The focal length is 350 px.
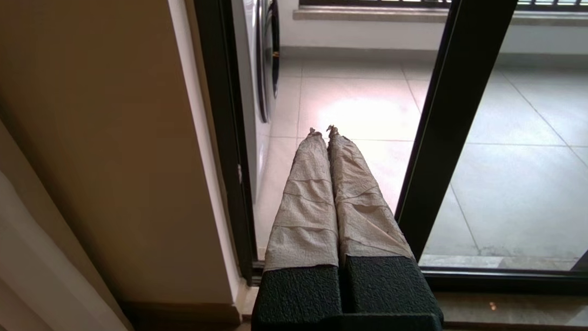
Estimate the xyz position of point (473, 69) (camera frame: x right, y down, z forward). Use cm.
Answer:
(27.5, -14.7, 53.1)

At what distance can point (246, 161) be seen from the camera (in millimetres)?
708

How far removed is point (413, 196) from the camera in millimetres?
714

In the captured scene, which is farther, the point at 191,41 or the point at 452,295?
the point at 452,295

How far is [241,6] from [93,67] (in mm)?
387

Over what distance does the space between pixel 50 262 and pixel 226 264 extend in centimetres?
33.5

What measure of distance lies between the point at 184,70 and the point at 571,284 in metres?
1.094

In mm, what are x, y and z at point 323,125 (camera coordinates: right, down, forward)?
(132, -176, 1525)

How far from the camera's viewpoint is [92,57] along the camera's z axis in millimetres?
393

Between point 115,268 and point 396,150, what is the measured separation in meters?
1.080

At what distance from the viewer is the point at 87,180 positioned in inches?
20.59

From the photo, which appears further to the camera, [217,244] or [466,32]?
[217,244]

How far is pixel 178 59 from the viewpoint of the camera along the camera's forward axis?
408 millimetres

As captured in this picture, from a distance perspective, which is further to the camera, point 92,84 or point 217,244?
point 217,244

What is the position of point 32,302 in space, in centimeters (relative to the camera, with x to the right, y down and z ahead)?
(-36.3, 19.0, 48.4)

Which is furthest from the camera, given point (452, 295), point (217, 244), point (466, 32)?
point (452, 295)

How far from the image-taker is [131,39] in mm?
385

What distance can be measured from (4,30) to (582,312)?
130.8 centimetres

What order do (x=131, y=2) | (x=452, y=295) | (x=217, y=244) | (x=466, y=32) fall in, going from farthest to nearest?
(x=452, y=295) → (x=217, y=244) → (x=466, y=32) → (x=131, y=2)

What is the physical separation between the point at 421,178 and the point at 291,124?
2.997 ft

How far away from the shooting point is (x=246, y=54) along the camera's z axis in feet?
2.542

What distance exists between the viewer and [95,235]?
0.614m

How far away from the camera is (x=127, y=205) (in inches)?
22.50
